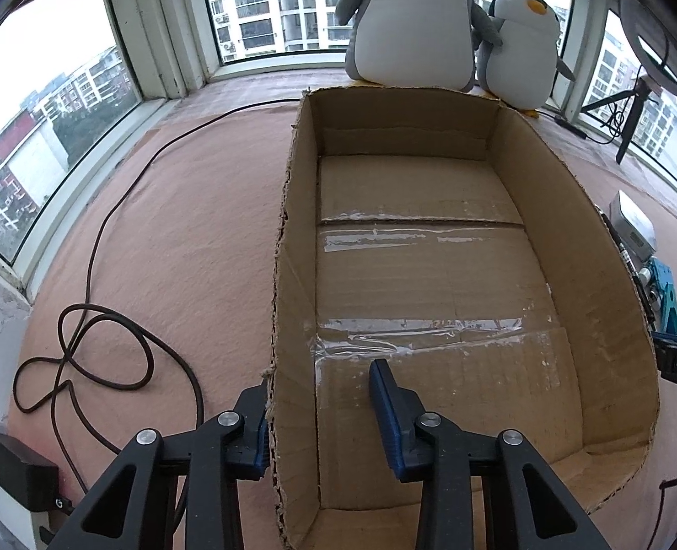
<question>Estimate depth: the surface at x=339, y=338. Answer in millimetres.</question>
<answer>140 mm</answer>
<question>How far from the camera would you say the surface at x=273, y=125 is? Answer in millimetres.</question>
<answer>267 mm</answer>
<question>Distance of the surface at x=533, y=115 from the lens? Answer in millimetres.</question>
<answer>317 mm</answer>
<question>which one closer to camera, the surface at x=221, y=105 or the surface at x=484, y=413?</question>
<answer>the surface at x=484, y=413</answer>
<question>Which is closest to the camera between the surface at x=497, y=110 and the surface at x=448, y=309?</question>
<answer>the surface at x=448, y=309</answer>
